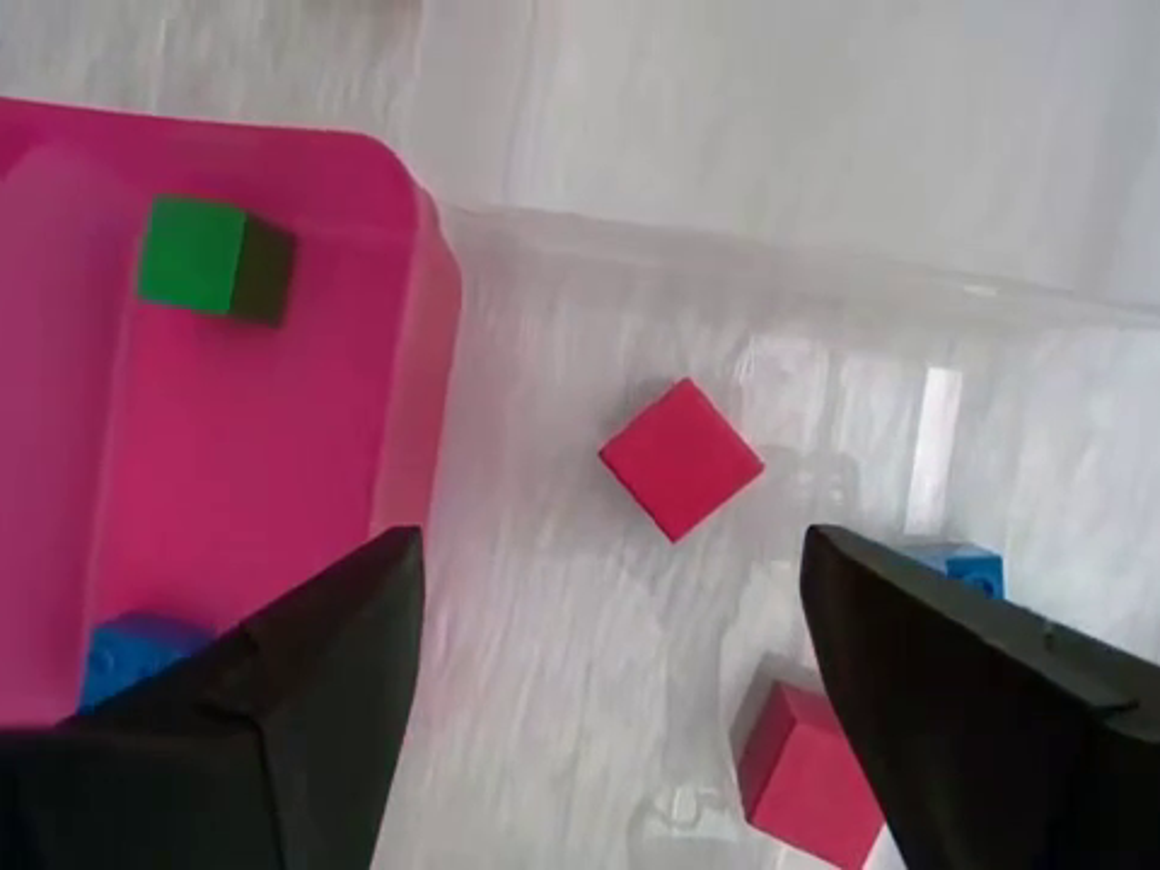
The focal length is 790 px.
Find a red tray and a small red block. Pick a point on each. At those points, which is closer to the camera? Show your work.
Red tray: pixel (10, 486), depth ≈ 22.8 cm
Small red block: pixel (682, 455), depth ≈ 19.9 cm
Compare the depths: 19.9 < 22.8
Closer: small red block
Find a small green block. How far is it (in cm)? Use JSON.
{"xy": [213, 252], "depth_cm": 21.8}
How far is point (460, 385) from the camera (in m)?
0.239
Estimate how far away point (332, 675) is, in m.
0.069
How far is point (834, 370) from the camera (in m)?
0.220
